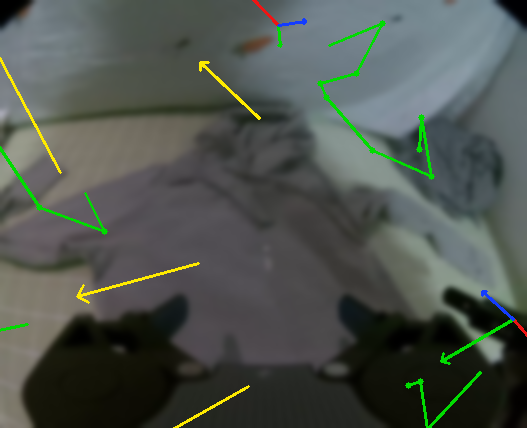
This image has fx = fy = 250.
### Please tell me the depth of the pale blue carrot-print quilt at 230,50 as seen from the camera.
0.321 m

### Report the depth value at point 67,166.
0.292 m

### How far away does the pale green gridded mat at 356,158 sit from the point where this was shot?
0.498 m

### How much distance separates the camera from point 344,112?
0.540 m

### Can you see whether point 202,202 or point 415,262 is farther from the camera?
point 415,262

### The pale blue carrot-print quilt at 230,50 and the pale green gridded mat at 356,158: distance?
0.340 m

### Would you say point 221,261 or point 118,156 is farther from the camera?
point 118,156

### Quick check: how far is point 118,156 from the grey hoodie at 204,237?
0.228 m

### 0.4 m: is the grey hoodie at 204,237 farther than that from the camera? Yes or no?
no

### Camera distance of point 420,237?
0.402 m

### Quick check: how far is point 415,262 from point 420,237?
0.071 m

